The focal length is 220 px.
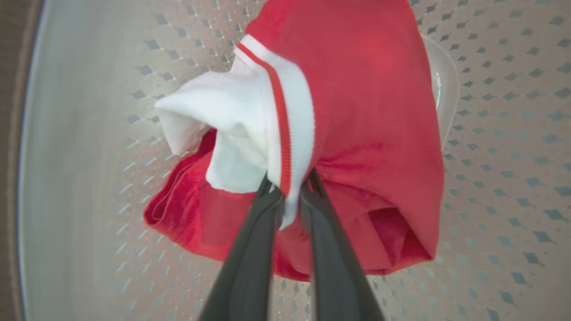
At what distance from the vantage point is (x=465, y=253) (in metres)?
0.16

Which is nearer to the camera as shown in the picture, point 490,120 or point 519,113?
point 519,113

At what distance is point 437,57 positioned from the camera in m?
0.19

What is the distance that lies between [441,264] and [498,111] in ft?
0.42

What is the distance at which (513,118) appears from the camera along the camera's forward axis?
0.496 ft

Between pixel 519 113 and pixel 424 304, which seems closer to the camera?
pixel 519 113

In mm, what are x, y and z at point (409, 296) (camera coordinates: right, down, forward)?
(108, 124, 184)

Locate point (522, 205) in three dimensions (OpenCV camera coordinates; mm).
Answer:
(150, 32, 130)

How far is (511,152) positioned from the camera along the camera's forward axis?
0.15m

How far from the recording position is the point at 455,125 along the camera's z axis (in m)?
0.20

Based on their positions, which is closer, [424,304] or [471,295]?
[471,295]

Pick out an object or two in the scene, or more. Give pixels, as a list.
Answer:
- striped garment [370, 112]

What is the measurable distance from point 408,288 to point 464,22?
219mm

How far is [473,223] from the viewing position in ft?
0.52

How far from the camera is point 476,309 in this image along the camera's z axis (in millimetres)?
137

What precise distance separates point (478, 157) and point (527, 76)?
0.212ft

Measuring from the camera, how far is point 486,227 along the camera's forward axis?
0.15 metres

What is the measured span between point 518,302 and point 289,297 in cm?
15.0
